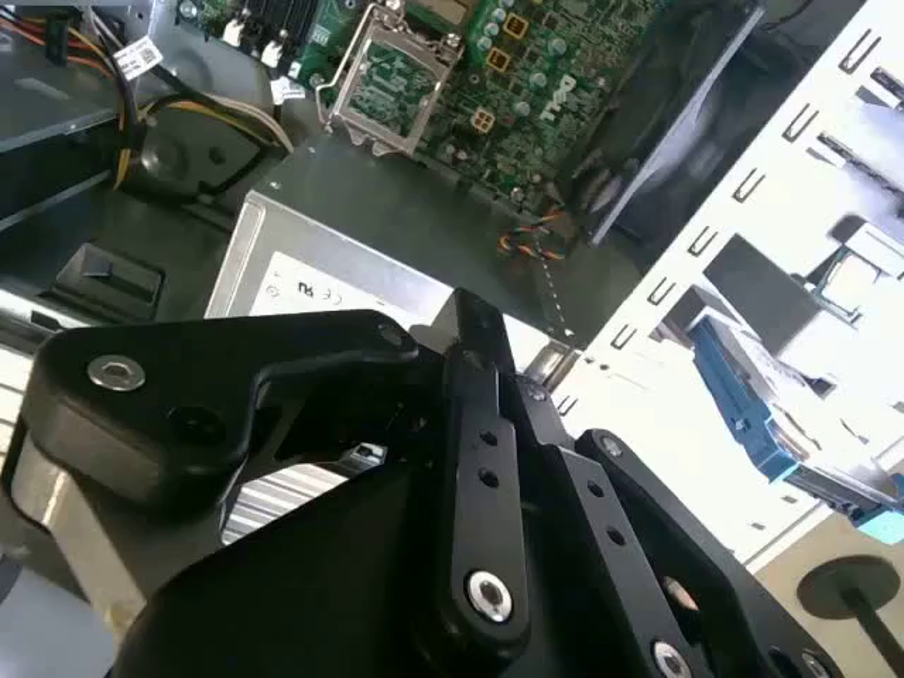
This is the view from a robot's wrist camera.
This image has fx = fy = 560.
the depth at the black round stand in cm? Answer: 184.2 cm
